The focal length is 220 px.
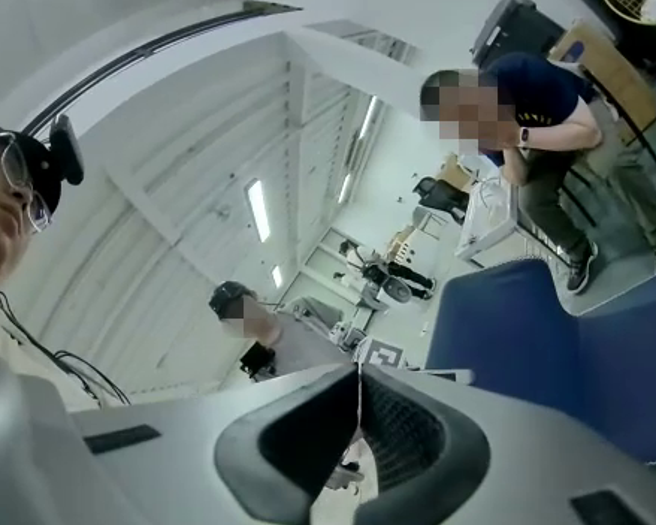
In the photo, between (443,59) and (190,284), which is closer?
(443,59)

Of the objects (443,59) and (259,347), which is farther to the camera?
(443,59)

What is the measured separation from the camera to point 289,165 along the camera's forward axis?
124.35 inches

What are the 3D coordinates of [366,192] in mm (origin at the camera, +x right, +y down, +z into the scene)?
(813, -1516, 4662)

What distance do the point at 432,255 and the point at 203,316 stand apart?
154.47 inches

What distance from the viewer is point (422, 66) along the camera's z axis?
298.2 centimetres

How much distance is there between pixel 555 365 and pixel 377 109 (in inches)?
186.93

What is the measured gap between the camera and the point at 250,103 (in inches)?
72.98

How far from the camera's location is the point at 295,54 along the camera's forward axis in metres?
1.370

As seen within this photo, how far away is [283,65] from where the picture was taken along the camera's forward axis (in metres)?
1.813

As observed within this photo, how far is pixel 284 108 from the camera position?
2312 mm

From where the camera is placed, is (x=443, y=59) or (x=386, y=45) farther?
(x=386, y=45)

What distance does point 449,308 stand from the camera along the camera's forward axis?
1.307 ft

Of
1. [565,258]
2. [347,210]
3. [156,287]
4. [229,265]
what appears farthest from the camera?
[347,210]

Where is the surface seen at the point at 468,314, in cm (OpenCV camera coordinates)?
(26.5, 10.3, 37.5)

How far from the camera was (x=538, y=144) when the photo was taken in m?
0.485

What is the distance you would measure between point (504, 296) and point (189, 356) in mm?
4112

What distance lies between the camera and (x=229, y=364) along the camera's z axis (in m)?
4.520

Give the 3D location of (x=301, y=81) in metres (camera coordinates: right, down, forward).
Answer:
(-0.335, -1.862, 1.972)

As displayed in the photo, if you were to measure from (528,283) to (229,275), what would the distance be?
11.783 ft

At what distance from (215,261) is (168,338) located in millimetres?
1185

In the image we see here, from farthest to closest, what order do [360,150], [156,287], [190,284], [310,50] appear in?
[360,150] > [190,284] > [156,287] > [310,50]

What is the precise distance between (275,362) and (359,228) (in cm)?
424.1
